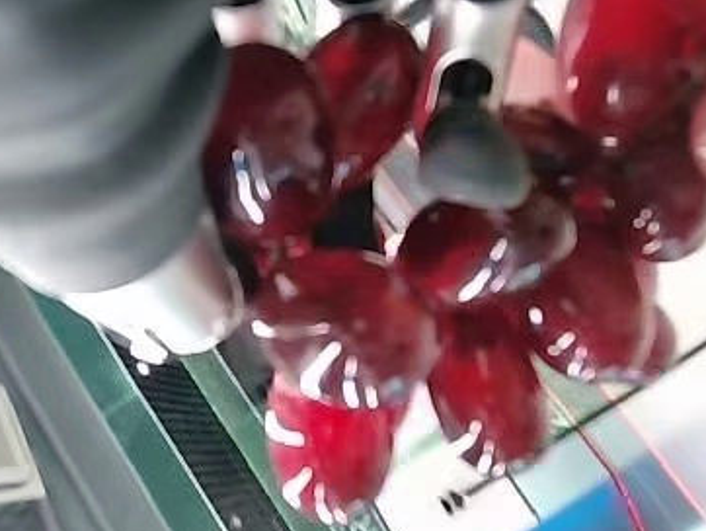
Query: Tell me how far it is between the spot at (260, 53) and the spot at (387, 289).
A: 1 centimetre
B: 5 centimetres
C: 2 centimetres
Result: B
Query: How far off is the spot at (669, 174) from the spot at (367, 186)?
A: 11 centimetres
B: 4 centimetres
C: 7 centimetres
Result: C
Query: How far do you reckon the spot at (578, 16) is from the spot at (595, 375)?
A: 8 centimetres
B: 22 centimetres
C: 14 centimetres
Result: A
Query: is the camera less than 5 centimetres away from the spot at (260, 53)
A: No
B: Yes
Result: A
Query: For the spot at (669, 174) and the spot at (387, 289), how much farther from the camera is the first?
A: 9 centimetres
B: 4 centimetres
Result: B
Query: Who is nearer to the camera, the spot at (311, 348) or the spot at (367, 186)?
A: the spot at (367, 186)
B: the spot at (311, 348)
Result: B
